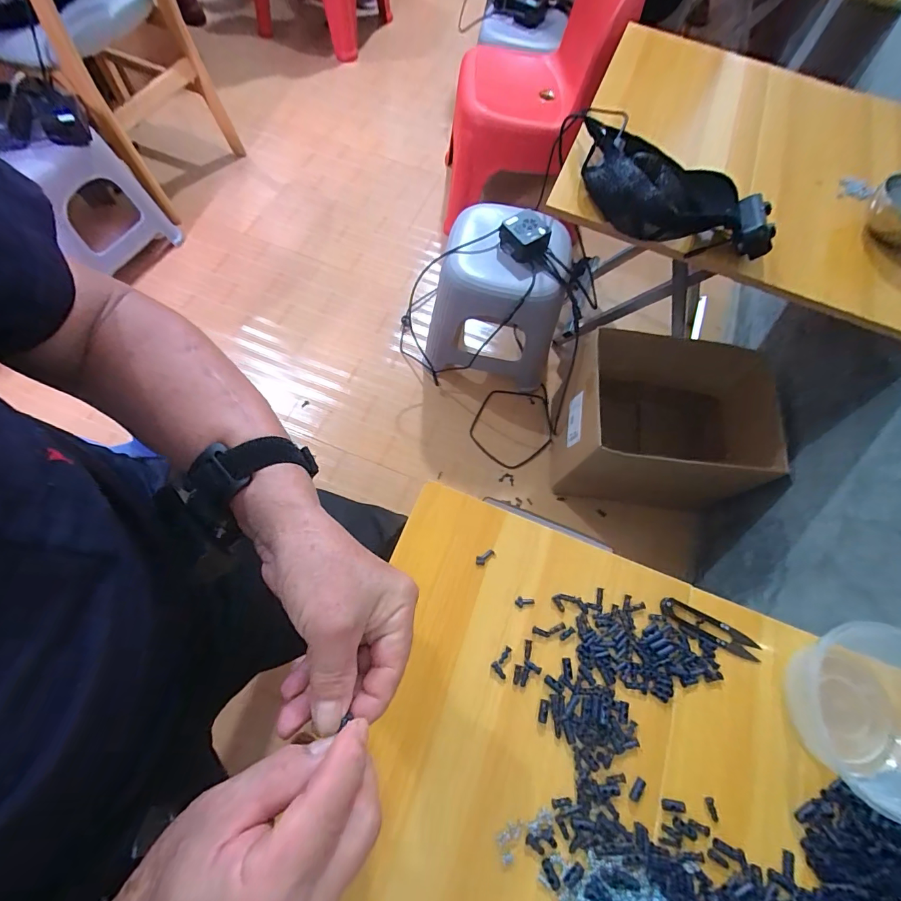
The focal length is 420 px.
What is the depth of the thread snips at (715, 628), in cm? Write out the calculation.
Opposite edges: (660, 602), (760, 649)
Actual size ≈ 10.9 cm
Apparent size = √((760 - 660)² + (649 - 602)²) = 110 px
Depth = focal length × actual size / apparent size = 420 × 10.9 / 110 = 41.6 cm
